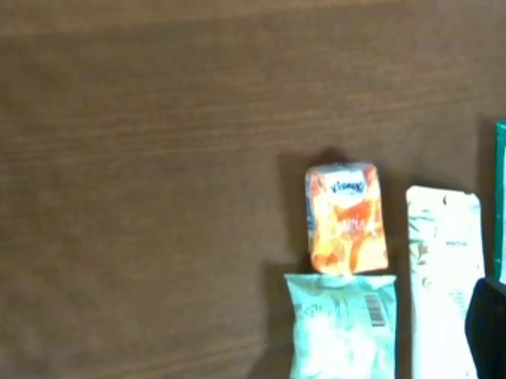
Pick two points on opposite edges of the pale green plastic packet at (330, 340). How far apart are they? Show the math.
True size ≈ 7.1 cm
Opposite edges: (294, 340), (394, 340)
Size in the image = 394 − 294 = 100 px
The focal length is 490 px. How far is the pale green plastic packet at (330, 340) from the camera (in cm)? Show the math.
Distance = focal length × true size / size in the image = 490 × 7.1 / 100 = 34.8 cm
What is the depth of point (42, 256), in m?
0.347
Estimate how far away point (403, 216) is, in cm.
38.6
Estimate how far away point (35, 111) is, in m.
0.358
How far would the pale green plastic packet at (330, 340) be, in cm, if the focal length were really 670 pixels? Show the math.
Distance = focal length × true size / size in the image = 670 × 7.1 / 100 = 47.6 cm
